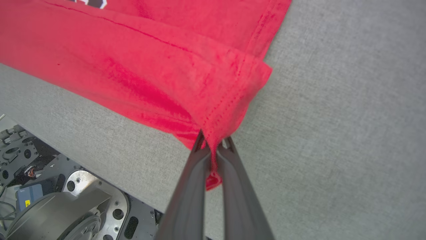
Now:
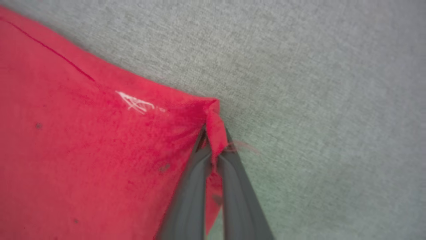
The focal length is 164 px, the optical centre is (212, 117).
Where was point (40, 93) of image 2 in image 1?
out of view
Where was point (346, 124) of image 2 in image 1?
out of view
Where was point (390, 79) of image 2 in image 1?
out of view
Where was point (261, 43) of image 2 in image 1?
out of view
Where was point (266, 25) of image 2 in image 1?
out of view
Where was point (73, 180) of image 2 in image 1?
out of view
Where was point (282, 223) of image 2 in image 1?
[348, 13]
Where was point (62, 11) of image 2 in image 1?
out of view
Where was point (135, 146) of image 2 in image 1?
out of view
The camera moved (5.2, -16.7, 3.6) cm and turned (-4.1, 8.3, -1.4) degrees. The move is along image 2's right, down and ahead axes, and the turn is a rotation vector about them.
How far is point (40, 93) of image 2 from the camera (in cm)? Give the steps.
Same point in image 1: out of view, so can't triangulate
Depth ≈ 8.9 cm
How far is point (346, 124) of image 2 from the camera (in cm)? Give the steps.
Same point in image 1: out of view, so can't triangulate
Depth ≈ 10.6 cm
